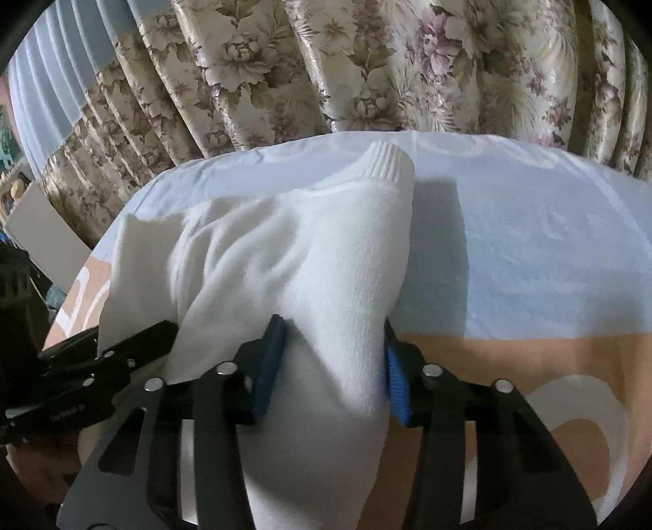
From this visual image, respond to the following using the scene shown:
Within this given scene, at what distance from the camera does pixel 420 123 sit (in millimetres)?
424

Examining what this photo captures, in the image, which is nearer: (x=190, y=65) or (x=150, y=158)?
(x=190, y=65)

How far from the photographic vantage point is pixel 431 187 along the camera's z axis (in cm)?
19.6

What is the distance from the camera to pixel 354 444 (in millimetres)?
81

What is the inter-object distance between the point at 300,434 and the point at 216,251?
126mm

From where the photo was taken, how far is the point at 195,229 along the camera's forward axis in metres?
0.171

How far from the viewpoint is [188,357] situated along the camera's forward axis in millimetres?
128

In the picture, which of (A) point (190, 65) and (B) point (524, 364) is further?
(A) point (190, 65)

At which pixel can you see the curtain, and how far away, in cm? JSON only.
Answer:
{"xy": [326, 65], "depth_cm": 36.5}

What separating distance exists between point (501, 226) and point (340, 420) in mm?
164

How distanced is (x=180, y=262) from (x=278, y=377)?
0.112 metres

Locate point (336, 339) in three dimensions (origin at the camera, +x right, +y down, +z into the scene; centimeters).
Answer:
(0.4, 3.3, 10.3)

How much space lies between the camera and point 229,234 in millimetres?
166

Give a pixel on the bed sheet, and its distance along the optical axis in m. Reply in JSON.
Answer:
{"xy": [530, 245], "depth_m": 0.133}

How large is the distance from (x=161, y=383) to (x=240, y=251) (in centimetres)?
10.2

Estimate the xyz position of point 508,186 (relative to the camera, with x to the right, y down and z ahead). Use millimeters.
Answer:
(162, -66, 174)

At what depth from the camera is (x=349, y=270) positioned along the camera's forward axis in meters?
0.119

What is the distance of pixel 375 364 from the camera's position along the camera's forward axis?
0.094 metres

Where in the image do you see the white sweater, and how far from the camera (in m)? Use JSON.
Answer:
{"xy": [294, 253], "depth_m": 0.152}
